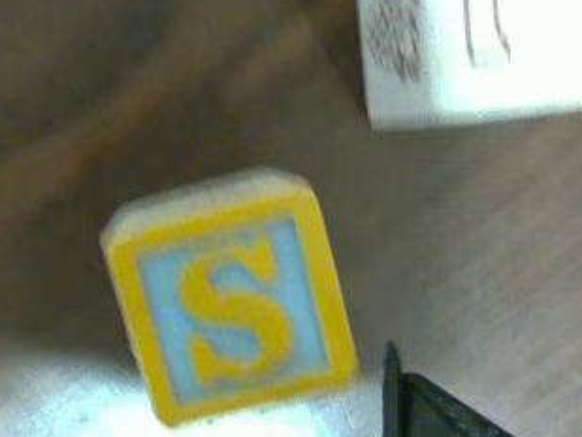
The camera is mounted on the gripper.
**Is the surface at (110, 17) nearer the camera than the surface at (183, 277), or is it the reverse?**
the surface at (183, 277)

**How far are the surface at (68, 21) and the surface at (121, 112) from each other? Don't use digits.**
two centimetres

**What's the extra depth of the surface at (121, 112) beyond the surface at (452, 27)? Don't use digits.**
two centimetres

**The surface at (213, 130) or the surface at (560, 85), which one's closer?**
the surface at (560, 85)

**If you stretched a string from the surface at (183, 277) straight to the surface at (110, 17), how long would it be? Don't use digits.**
five centimetres

